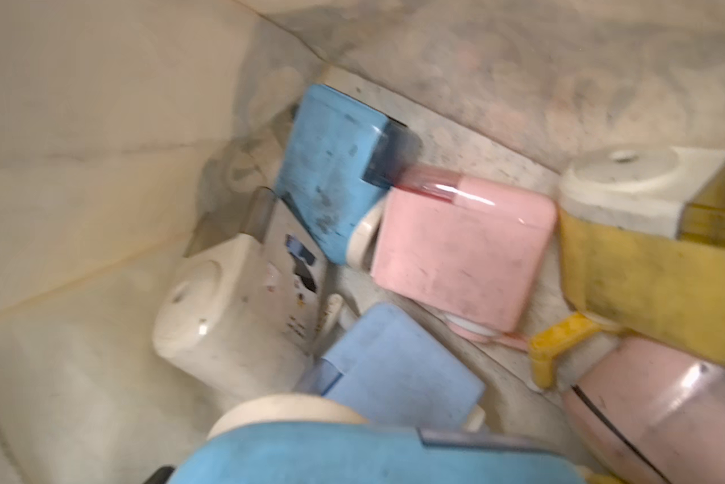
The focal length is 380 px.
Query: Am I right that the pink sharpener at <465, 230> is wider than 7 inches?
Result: Nope.
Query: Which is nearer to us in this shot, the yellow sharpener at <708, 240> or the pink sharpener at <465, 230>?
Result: The yellow sharpener is nearer the lens.
